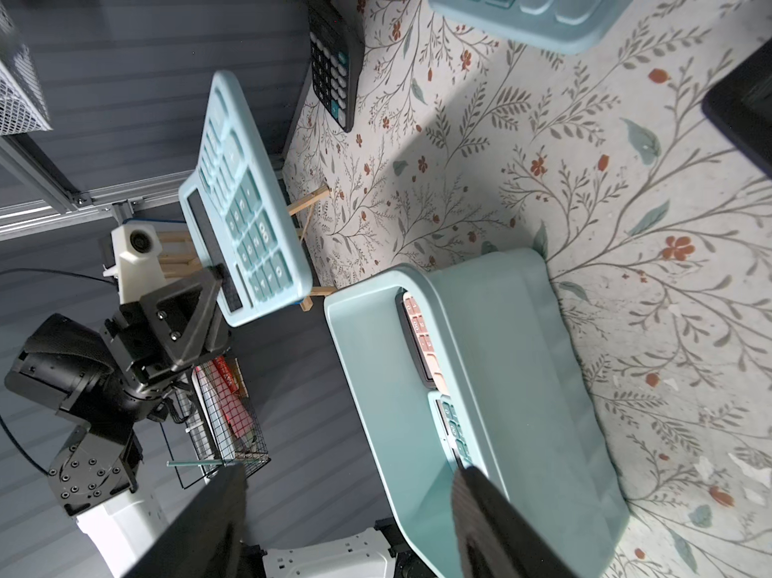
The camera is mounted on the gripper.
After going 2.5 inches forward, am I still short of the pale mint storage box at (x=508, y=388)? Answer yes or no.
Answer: Yes.
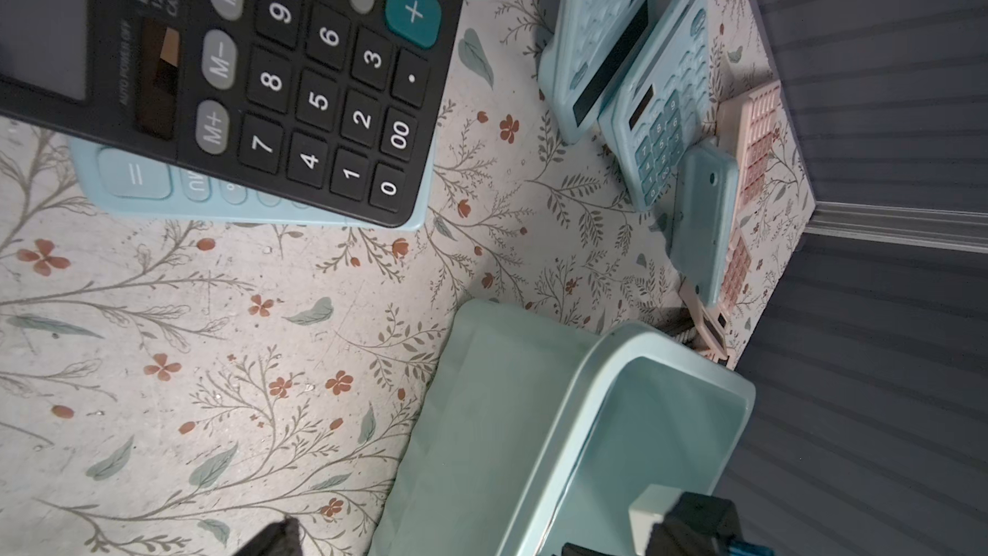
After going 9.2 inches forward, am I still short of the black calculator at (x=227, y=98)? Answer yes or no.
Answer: No.
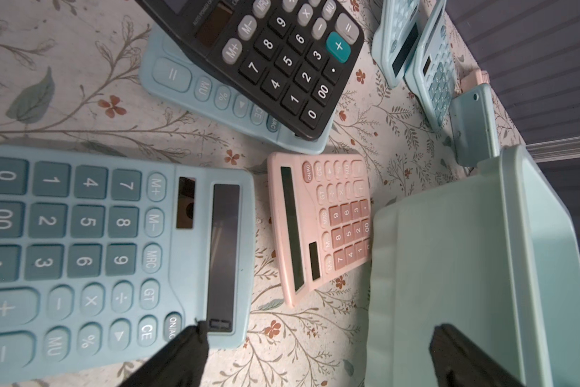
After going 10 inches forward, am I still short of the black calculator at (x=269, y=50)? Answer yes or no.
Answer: No.
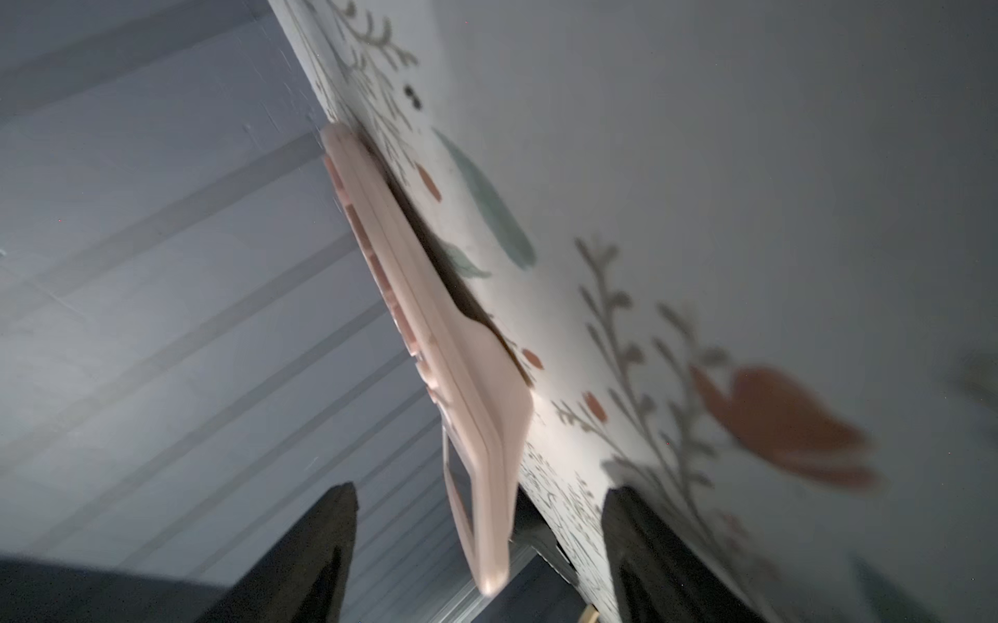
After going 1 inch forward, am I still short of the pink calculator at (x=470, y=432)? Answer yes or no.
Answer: No.
